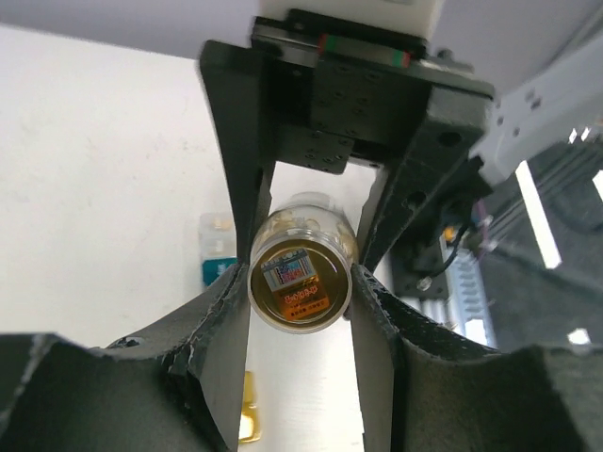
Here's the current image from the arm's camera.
### What's the range from the camera to the bottle at column 304, row 250 (mm)? Roughly is fine.
Around 136 millimetres.

